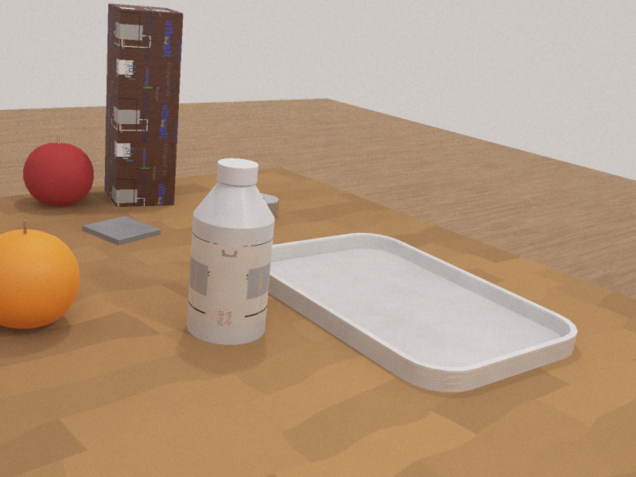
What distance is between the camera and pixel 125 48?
851 millimetres

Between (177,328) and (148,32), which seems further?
(148,32)

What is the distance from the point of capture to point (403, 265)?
807 millimetres

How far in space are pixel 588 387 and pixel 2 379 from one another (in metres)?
0.418

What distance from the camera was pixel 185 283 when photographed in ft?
2.341

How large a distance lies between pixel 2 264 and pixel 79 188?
0.313 metres

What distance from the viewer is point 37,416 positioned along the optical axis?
19.26 inches

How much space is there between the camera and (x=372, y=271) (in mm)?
783

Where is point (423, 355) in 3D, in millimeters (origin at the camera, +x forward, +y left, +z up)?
(618, -81, -90)

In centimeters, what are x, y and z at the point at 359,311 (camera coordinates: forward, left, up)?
(68.7, -3.6, -6.2)

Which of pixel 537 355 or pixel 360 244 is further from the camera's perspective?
pixel 360 244

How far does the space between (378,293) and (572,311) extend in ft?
0.604

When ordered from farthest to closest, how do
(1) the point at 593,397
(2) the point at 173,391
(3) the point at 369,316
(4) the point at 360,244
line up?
(4) the point at 360,244
(3) the point at 369,316
(1) the point at 593,397
(2) the point at 173,391

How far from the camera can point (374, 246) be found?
0.850 meters

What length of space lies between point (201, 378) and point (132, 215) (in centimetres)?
37.2

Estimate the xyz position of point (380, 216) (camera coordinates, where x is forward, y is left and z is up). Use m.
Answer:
(0.976, -0.076, 0.027)

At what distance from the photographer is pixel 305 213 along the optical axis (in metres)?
0.957

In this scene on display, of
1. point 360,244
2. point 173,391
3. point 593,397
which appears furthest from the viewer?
point 360,244

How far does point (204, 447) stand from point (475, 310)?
32.2 cm

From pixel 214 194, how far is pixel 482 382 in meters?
0.241

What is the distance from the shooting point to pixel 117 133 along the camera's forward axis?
0.879 m

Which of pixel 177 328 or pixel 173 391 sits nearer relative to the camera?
pixel 173 391

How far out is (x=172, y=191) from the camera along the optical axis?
0.927 metres
